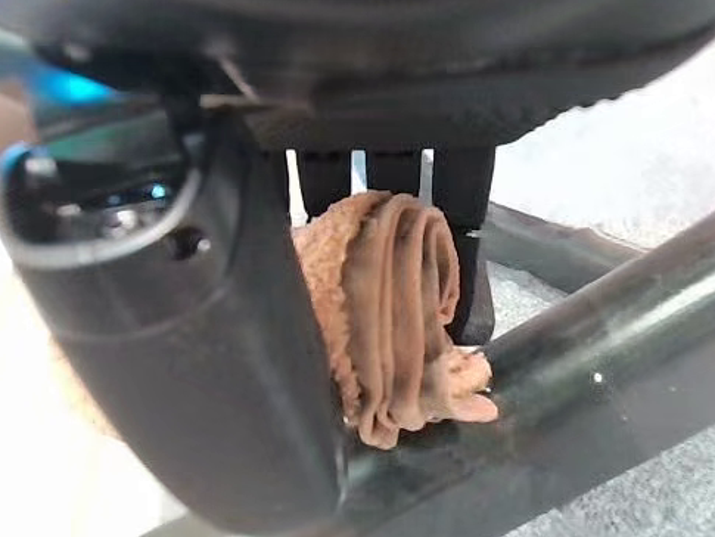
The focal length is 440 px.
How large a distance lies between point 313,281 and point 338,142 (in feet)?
0.09

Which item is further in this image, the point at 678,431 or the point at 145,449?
the point at 678,431

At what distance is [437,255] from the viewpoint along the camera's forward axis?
0.10 m

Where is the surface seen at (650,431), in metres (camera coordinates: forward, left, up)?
(0.138, -0.090, -0.050)

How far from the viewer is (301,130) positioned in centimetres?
6.4

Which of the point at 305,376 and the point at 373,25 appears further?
the point at 305,376

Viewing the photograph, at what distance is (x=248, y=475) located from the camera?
0.08 metres

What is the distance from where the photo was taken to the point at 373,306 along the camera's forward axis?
8.5 centimetres

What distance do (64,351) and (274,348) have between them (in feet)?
0.09

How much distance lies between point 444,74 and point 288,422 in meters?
0.06

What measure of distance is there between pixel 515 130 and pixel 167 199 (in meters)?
0.05

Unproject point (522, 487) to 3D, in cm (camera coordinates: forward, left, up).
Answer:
(13.6, -5.0, -6.7)

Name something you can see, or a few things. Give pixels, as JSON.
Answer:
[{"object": "crumpled tan-brown cloth", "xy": [391, 312]}]

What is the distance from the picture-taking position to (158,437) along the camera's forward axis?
6.8cm

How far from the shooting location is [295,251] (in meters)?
0.07

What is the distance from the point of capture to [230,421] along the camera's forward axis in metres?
0.07

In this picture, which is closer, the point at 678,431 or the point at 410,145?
the point at 410,145

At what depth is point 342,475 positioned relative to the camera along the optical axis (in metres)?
0.09
